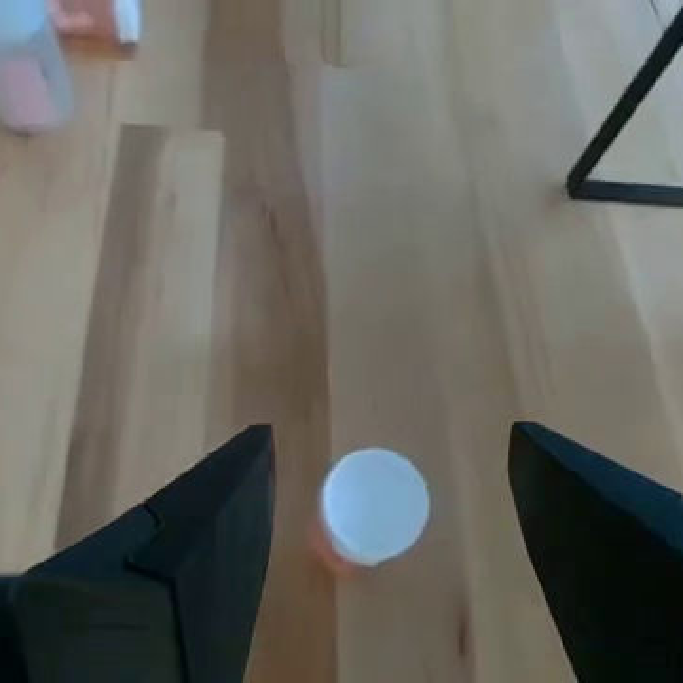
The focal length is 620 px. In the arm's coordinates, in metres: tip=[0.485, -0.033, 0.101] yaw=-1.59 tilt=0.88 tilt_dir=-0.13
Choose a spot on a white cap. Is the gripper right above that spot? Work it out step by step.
White cap: pixel (376, 494)
Where the gripper would land: (363, 509)
Offset right in the picture ≈ 0.004 m
Offset up in the picture ≈ 0.004 m
Picture right, in the arm's axes = (cos(yaw), sin(yaw)) = (cos(-1.59), sin(-1.59)) = (-0.019, -1.000)
Picture up, in the arm's axes = (-sin(yaw), cos(yaw)) = (1.000, -0.019)
Move = offset right × picture right + offset up × picture up = 0.004 × (-0.019, -1.000) + 0.004 × (1.000, -0.019) = (0.004, -0.004) m
New position = tip + move = (0.485, -0.033) + (0.004, -0.004) = (0.489, -0.037) m
Distance to move = √(0.004² + (-0.004)²) = 0.006 m
Lined up (within 0.02 m)? 0.006 < 0.02, so yes
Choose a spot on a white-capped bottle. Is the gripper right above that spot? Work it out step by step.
White-capped bottle: pixel (38, 105)
Where the gripper would land: (363, 509)
Offset right in the picture ≈ -0.125 m
Offset up in the picture ≈ 0.166 m
Picture right, in the arm's axes = (cos(yaw), sin(yaw)) = (cos(-1.59), sin(-1.59)) = (-0.019, -1.000)
Picture up, in the arm's axes = (-sin(yaw), cos(yaw)) = (1.000, -0.019)
Move = offset right × picture right + offset up × picture up = -0.125 × (-0.019, -1.000) + 0.166 × (1.000, -0.019) = (0.168, 0.122) m
New position = tip + move = (0.485, -0.033) + (0.168, 0.122) = (0.653, 0.089) m
Distance to move = √(0.168² + 0.122²) = 0.208 m
Lined up (within 0.02 m)? 0.208 ≥ 0.02, so no
